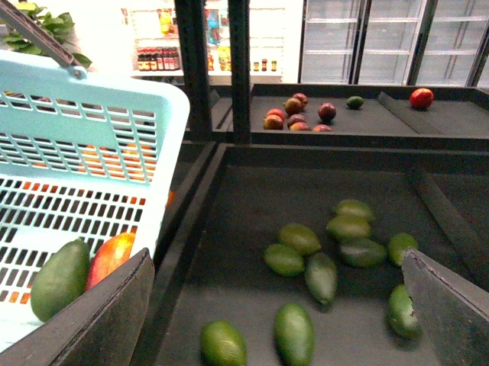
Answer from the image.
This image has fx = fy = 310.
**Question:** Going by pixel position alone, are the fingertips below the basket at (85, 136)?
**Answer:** yes

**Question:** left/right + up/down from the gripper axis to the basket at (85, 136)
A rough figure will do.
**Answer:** 21 centimetres left and 7 centimetres down

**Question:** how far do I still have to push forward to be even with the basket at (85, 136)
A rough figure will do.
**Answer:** 29 centimetres

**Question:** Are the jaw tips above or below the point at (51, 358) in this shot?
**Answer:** above

